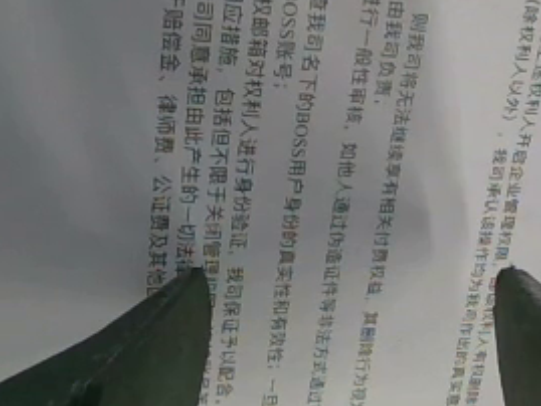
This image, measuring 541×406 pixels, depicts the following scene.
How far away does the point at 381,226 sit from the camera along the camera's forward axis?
0.525 ft

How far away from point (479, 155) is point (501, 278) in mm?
26

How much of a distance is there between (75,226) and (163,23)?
4.0 centimetres

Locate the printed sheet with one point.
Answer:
(308, 11)

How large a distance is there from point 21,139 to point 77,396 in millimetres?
64

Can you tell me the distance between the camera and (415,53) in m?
0.148

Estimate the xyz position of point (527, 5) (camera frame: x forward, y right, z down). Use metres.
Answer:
(0.149, 0.051, -0.039)

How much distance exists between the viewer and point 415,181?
15.8cm

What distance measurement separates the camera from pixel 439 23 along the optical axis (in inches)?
5.77

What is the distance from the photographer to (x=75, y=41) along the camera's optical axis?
0.448 feet

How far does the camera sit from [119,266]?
0.497 ft

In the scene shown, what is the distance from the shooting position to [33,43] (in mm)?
136

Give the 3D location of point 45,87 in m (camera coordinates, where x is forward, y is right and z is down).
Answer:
(0.139, -0.038, -0.020)

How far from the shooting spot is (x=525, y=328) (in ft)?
0.394
